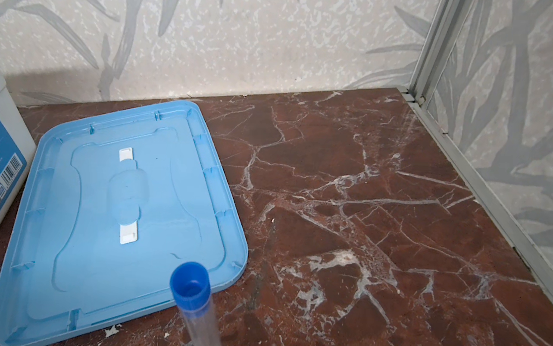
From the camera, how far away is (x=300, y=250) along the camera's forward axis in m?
0.317

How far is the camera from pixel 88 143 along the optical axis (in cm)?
41.7

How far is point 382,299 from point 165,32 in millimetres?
500

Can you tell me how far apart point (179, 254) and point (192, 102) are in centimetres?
26.8

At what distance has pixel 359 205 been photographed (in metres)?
0.368

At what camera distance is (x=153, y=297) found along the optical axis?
259mm

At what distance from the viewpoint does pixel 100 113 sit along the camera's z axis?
0.487 meters

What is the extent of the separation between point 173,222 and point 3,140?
0.238 m

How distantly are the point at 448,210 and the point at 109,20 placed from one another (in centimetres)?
56.9

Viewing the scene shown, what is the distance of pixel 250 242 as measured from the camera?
12.56 inches

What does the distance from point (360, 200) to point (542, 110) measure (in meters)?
0.236

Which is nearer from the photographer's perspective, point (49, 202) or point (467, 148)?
point (49, 202)

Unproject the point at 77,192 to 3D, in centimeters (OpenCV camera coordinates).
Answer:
(-25.9, 2.3, 34.7)

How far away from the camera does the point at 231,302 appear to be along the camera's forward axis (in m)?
0.269

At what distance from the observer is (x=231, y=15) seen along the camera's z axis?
503mm

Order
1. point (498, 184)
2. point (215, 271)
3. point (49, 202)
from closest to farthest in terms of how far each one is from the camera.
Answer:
1. point (215, 271)
2. point (49, 202)
3. point (498, 184)

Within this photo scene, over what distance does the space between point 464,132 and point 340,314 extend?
1.284ft

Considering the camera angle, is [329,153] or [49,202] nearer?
[49,202]

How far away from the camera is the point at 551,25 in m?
0.395

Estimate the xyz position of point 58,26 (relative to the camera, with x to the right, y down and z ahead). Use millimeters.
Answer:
(-374, -234, 473)

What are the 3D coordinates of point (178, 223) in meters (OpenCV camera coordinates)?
(-0.116, 0.055, 0.324)

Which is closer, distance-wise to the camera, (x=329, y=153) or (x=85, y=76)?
(x=329, y=153)

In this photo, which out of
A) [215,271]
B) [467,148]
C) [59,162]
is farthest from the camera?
[467,148]
